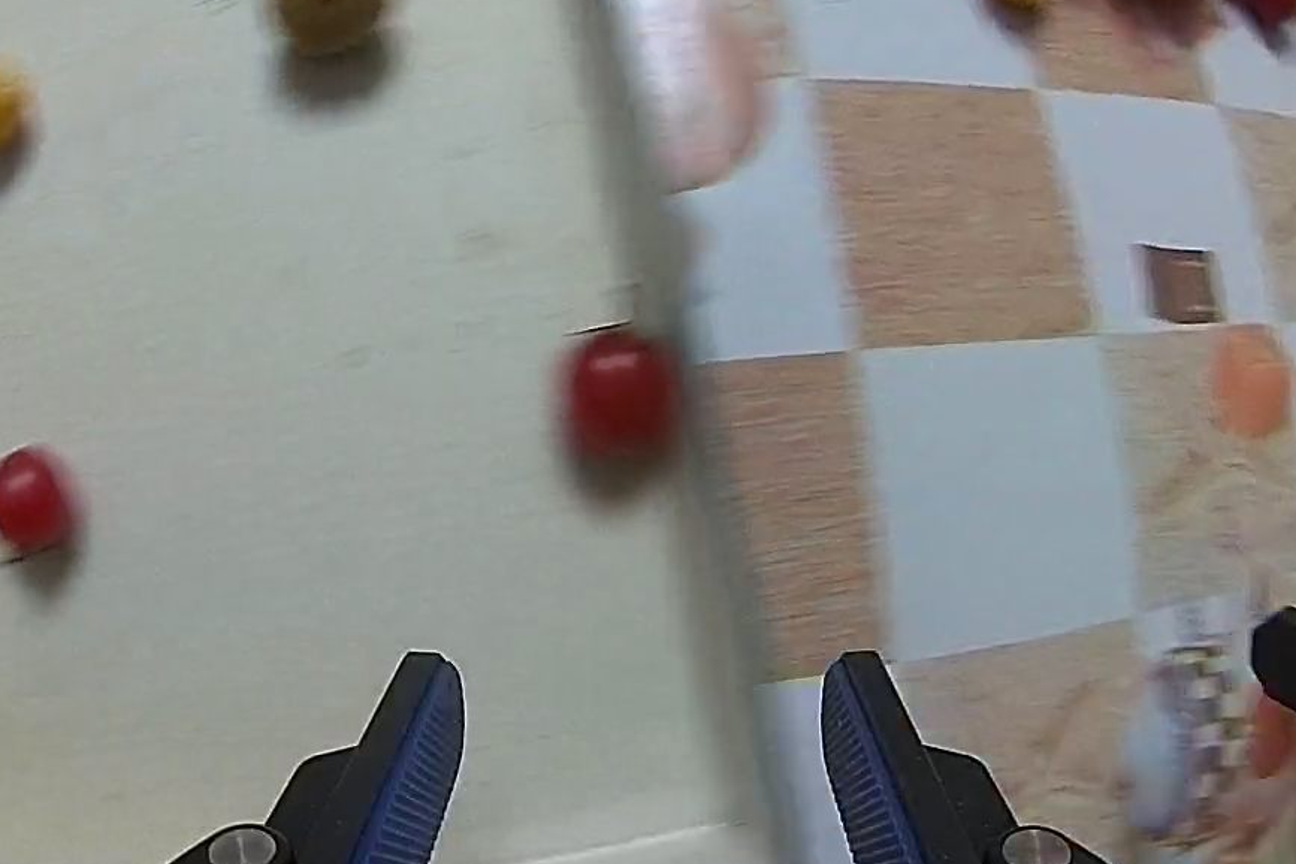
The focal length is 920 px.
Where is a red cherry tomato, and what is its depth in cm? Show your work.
Pixel: (621, 377)
Edge pixels: (619, 326), (619, 456)
Size in pixels = 456 - 326 = 130 px
Real size ≈ 2.4 cm
Distance from the camera = focal length · real size / size in pixels = 920 · 2.4 / 130 = 17.0 cm
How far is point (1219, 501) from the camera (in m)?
0.198
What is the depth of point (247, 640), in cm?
16.9
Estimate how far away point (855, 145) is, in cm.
20.3
